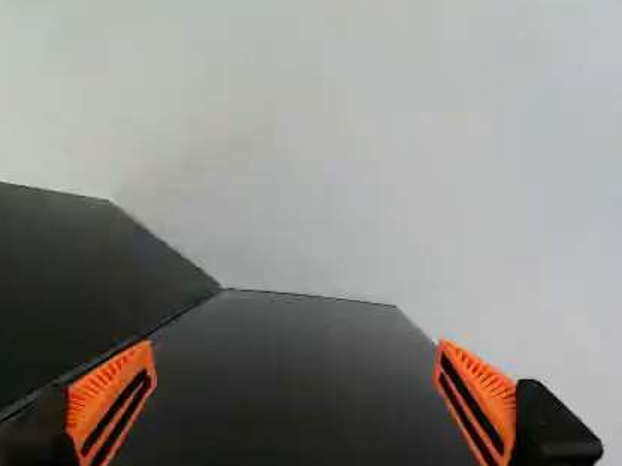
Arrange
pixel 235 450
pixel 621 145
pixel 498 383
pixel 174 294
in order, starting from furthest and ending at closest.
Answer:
1. pixel 621 145
2. pixel 174 294
3. pixel 235 450
4. pixel 498 383

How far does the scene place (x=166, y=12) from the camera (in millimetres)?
960

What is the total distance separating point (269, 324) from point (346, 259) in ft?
1.285

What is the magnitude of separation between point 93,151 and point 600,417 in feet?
5.001

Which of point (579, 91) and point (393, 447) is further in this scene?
point (579, 91)

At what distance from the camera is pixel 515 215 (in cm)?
93.7

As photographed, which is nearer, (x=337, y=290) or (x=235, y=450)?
(x=235, y=450)

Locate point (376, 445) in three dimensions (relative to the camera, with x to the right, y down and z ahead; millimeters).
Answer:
(51, 168, 269)

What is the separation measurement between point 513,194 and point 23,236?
103.0 cm

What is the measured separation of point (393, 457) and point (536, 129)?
3.076 ft

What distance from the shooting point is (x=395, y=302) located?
3.088ft

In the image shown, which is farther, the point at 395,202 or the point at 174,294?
the point at 395,202

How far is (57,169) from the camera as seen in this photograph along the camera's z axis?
3.183 feet

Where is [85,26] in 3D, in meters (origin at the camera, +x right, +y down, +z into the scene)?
(-0.598, -0.546, 0.965)

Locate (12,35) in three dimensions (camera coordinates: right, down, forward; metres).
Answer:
(-0.813, -0.539, 0.970)

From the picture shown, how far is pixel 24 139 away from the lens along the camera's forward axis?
0.972 meters

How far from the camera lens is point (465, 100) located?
3.089 feet

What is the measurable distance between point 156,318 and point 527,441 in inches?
21.30

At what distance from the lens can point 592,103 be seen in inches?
36.74

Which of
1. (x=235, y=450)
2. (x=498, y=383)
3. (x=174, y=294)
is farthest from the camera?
(x=174, y=294)

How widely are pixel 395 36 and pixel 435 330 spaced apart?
2.465 feet

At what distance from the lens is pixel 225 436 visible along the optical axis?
256 millimetres

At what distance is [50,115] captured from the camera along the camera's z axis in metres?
0.968
